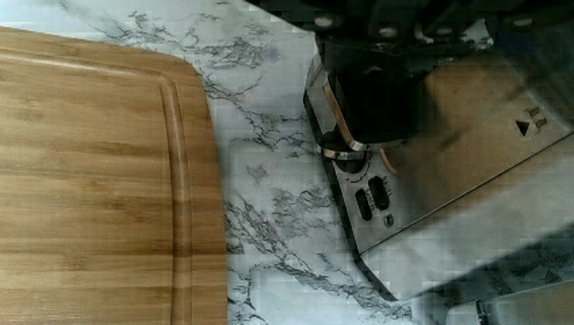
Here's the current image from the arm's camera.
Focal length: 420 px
### I'm trying to tell which is farther from the camera, point (57, 38) or the toaster @ (433, 197).
point (57, 38)

### Would you say point (163, 84) sits under 12 cm away from the camera?
nope

### At what distance from the camera does point (493, 224) appear in cm?
15.4

### Is point (462, 207) more distant from the camera than 6.5 cm?
yep

### Find the depth of point (387, 111). I need it in cm.
17.9

